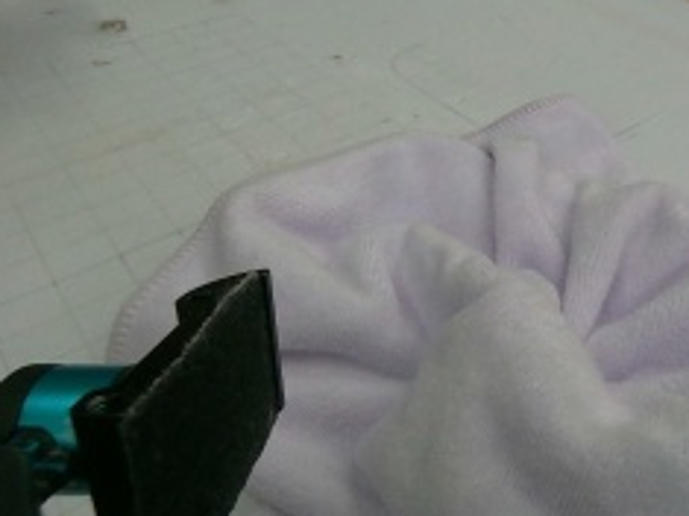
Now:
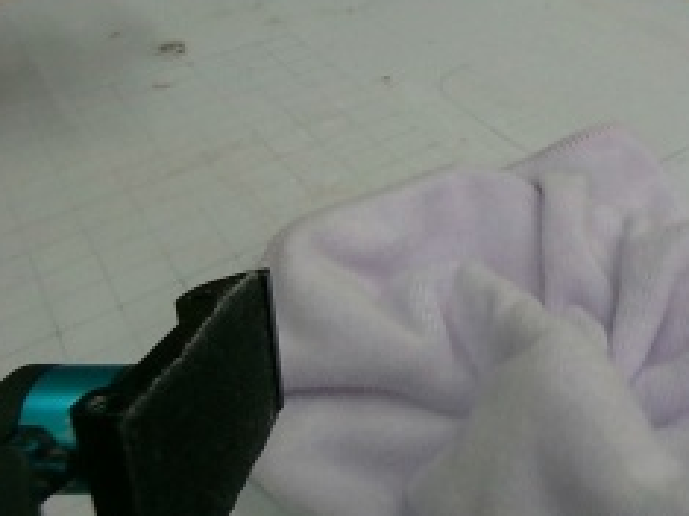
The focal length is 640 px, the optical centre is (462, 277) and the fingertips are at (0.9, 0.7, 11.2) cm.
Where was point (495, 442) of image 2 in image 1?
[443, 393]
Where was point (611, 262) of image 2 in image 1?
[563, 225]
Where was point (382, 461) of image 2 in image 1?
[329, 424]
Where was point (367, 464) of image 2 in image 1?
[313, 427]
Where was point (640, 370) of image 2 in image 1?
[593, 329]
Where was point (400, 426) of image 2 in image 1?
[347, 389]
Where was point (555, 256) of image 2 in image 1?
[507, 219]
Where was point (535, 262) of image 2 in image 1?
[486, 226]
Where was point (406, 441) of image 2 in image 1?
[353, 404]
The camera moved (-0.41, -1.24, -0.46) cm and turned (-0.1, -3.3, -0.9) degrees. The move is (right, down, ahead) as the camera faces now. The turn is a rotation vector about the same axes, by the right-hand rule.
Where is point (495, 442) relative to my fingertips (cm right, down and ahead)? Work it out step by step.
Match in image 1: (443, 393)
Lens distortion: small
Without the rotation = (443, 393) rotated by (0.1, 3.3, 0.9) degrees = (478, 392)
Disparity in y = 392 − 442 = -50 px
Pixels from centre = 392 − 277 = 115 px
Depth = (focal length × move down − pixels from centre × move ahead) / disparity = (640 × (-1.24) − 115 × (-0.46)) / (-50) = (-793.6 − (-52.9)) / (-50) = -740.7 / (-50) = 14.8 cm
Right of the camera = (x − centre x) × depth / focal length = (495 − 462) × 14.8 / 640 = 0.8 cm
Down from the camera = (y − centre y) × depth / focal length = (442 − 277) × 14.8 / 640 = 3.8 cm
From the fingertips = (right, down, depth) − fingertips = (0.8, 3.8, 14.8) − (0.9, 0.7, 11.2) = (-0.1, 3.1, 3.6) cm
Would closing now pinch that exact spot? no
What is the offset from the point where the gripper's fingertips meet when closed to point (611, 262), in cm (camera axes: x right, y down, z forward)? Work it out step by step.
Match in image 1: (563, 225)
Lens distortion: small
Without the rotation = (563, 225) rotated by (0.1, 3.3, 0.9) degrees = (602, 225)
Disparity in y = 225 − 262 = -37 px
Pixels from centre = 225 − 277 = -52 px
Depth = (focal length × move down − pixels from centre × move ahead) / disparity = (640 × (-1.24) − (-52) × (-0.46)) / (-37) = (-793.6 − 23.92) / (-37) = -817.52 / (-37) = 22.1 cm
Right of the camera = (x − centre x) × depth / focal length = (611 − 462) × 22.1 / 640 = 5.1 cm
Down from the camera = (y − centre y) × depth / focal length = (262 − 277) × 22.1 / 640 = -0.5 cm
From the fingertips = (right, down, depth) − fingertips = (5.1, -0.5, 22.1) − (0.9, 0.7, 11.2) = (4.2, -1.2, 10.9) cm
Would closing now pinch that exact spot? no
